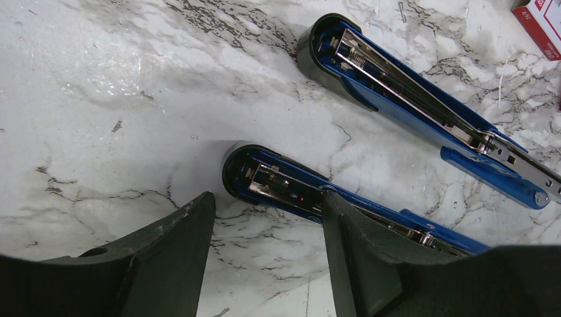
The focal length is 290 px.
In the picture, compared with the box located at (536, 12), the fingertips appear lower.
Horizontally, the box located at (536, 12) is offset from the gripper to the right.
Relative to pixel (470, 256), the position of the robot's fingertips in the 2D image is higher.
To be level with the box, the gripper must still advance 5 inches.
